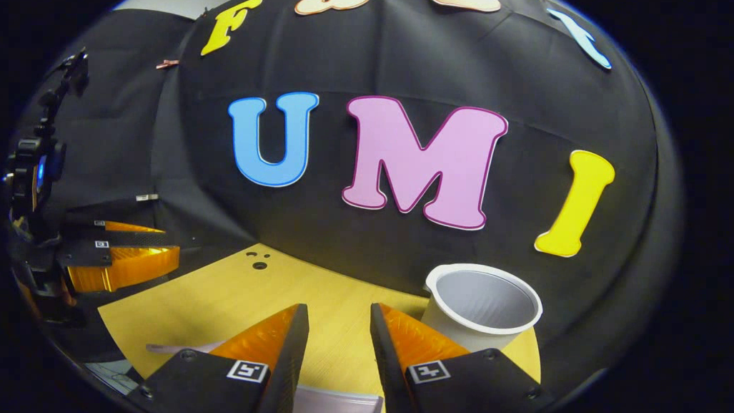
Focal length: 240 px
(1) Determine whether the spot at (234, 278) is positioned at a distance of less than 1000 millimeters from the camera.
Solution: yes
(2) Need the farther of the spot at (305, 223) and the garbage bin @ (482, 308) from the camera.
Solution: the spot at (305, 223)
(3) Could you estimate how far the spot at (301, 188) is from the camera in mm?
Solution: 647 millimeters
(4) Compute the depth of the spot at (441, 295) in camera coordinates. Give it in mm.
Solution: 460 millimeters
(5) Of the spot at (393, 72) and the spot at (369, 199), which has the smaller depth?
Solution: the spot at (393, 72)
(6) what is distance of the spot at (414, 101) to the camera
Give it in mm.
Solution: 466 millimeters
(7) Using depth, how far is the spot at (393, 72) from the garbage bin @ (482, 308) in mm?
Solution: 679 millimeters
